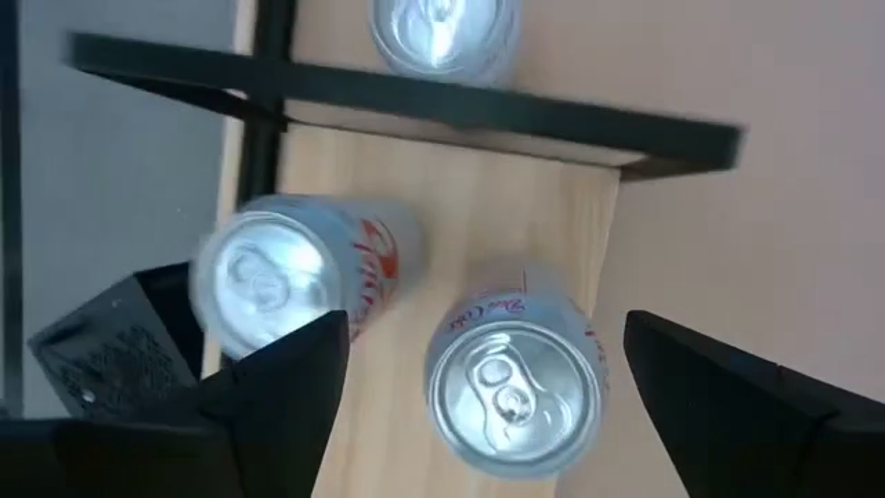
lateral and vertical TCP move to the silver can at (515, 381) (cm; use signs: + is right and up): (1, -3)
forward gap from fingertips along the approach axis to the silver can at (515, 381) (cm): 2
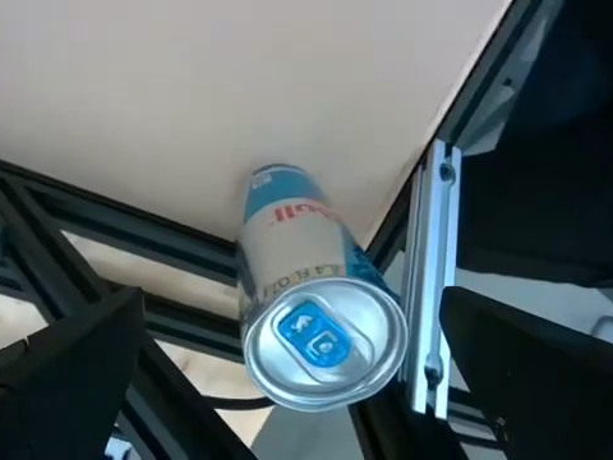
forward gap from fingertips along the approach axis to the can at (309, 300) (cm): 3
